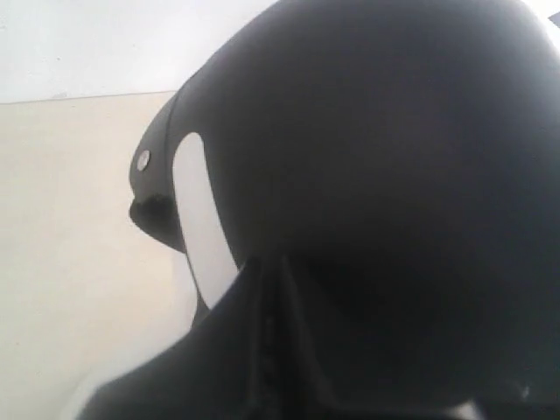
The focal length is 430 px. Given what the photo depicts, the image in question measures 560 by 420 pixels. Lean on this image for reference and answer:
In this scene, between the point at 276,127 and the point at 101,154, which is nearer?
the point at 276,127

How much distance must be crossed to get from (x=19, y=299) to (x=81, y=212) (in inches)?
4.69

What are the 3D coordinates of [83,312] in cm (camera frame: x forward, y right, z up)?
(42.1, -18.9, -11.9)

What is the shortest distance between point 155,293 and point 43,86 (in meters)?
0.308

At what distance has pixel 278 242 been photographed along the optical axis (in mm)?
123

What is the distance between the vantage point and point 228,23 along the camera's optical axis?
657mm

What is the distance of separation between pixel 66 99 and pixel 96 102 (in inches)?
1.51

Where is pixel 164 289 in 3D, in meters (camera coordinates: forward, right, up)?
(0.479, -0.126, -0.109)

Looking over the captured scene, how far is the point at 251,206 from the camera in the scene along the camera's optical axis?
0.128m

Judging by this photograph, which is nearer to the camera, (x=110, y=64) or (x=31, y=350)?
(x=31, y=350)

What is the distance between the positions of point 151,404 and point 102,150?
563mm

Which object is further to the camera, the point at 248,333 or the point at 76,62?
the point at 76,62

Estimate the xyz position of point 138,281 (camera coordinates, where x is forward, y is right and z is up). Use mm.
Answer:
(470, -152, -99)

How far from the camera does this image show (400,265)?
11.1 centimetres

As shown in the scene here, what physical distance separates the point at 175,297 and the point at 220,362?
1.437 feet

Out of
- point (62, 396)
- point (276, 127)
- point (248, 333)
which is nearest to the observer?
point (248, 333)

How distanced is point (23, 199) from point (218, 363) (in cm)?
48.5

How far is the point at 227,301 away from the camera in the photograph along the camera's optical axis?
3.47 inches

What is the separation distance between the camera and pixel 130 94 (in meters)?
0.662

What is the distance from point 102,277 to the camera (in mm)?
454

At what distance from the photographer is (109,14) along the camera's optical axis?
1.709 feet

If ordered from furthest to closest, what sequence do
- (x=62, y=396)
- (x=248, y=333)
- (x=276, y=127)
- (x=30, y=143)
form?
(x=30, y=143), (x=62, y=396), (x=276, y=127), (x=248, y=333)

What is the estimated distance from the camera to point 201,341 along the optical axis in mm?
72
